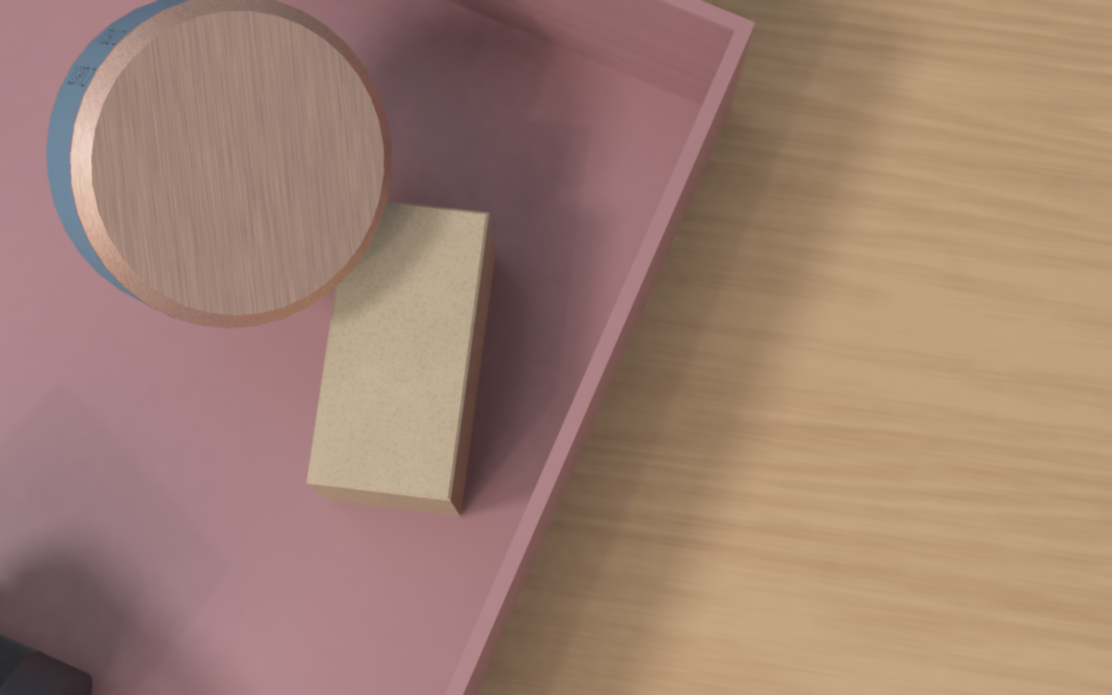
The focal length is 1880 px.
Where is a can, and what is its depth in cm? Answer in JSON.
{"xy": [220, 159], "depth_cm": 47.2}
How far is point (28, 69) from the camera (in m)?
0.582
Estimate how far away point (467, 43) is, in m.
0.582
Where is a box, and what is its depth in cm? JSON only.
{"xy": [406, 363], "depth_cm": 51.3}
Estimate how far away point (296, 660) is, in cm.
54.9
